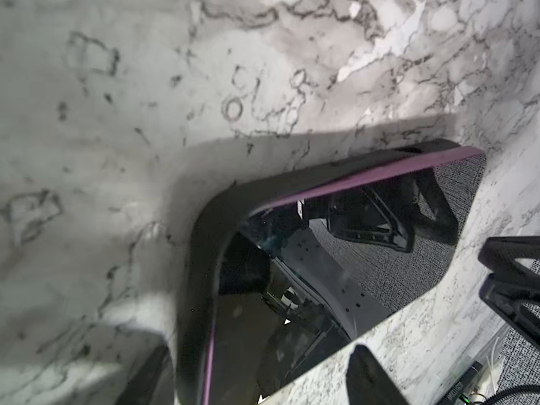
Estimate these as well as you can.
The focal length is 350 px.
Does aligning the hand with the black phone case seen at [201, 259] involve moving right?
no
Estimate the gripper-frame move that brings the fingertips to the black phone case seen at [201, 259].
left 1.3 cm, up 3.1 cm, forward 0.5 cm
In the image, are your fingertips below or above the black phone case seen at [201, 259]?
below
